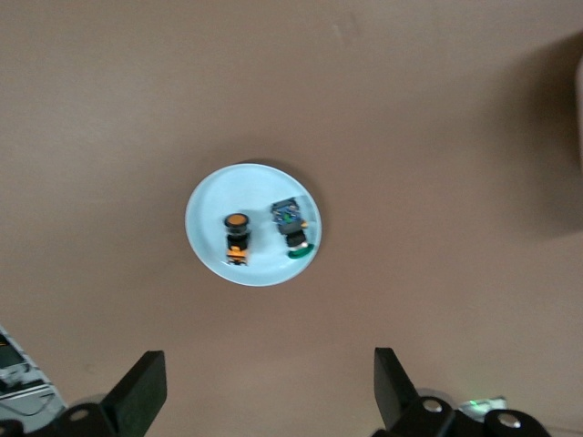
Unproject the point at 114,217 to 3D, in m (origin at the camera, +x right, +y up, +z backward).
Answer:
(-0.261, 0.008, -0.509)

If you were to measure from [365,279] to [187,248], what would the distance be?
0.272 metres

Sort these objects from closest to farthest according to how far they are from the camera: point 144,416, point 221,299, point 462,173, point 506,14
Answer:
point 144,416 → point 506,14 → point 462,173 → point 221,299

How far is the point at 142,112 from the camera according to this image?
447mm

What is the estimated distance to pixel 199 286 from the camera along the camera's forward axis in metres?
0.552

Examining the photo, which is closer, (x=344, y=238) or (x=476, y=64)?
(x=476, y=64)

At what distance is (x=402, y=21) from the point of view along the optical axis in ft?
1.293

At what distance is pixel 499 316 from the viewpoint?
550 mm

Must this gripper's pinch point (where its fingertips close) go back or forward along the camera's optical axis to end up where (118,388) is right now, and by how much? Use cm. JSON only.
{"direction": "back", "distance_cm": 4.6}

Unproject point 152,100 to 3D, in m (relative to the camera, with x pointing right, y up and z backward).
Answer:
(-0.178, 0.153, -0.441)

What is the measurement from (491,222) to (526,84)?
0.180m

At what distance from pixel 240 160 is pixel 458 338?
1.462 ft

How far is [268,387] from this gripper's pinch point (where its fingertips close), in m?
0.526

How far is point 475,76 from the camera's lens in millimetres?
414

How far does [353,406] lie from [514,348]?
0.293 meters

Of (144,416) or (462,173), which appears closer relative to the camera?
(144,416)

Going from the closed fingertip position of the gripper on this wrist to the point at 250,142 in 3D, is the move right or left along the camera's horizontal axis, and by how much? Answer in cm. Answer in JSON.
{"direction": "left", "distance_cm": 4.7}

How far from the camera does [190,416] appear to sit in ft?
2.206

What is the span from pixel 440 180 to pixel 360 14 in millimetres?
227

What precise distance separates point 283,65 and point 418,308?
40.4 centimetres

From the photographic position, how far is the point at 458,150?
0.449 m

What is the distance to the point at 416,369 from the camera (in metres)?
0.601

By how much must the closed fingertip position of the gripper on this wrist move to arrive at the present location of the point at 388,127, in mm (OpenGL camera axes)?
(128, 181, -278)

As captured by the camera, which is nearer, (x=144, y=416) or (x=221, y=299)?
(x=144, y=416)

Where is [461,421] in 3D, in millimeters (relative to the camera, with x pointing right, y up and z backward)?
(48, -58, -101)

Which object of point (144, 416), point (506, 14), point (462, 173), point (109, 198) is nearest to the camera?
point (144, 416)

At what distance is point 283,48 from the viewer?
41.1 cm
